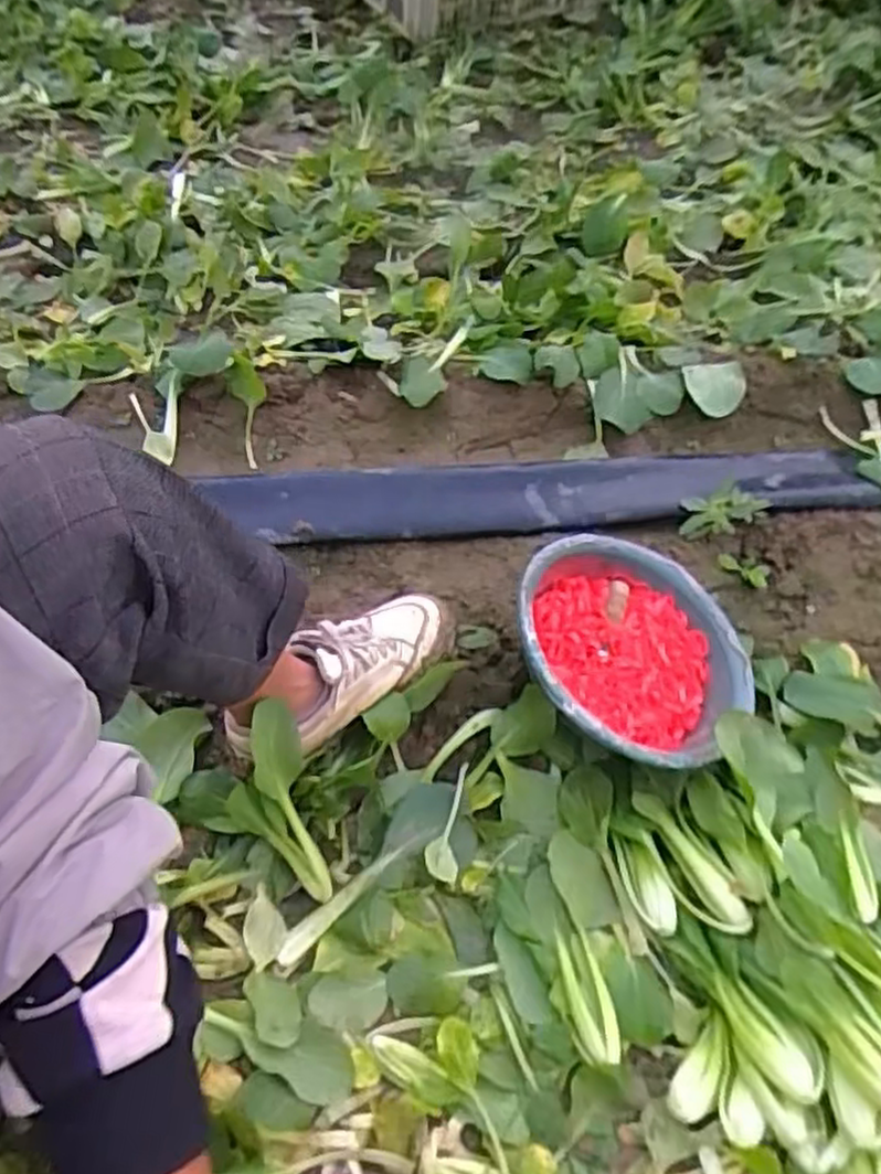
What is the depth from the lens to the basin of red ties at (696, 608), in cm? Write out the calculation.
Edges: (524, 651), (748, 653)
True span parallel to the image plane ≈ 21.1 cm
Span in the image = √((748 − 524)² + (653 − 651)²) = 224 px
Focal length ≈ 810 px
Distance from the camera = focal length × true span / span in the image = 810 × 21.1 / 224 = 76.3 cm
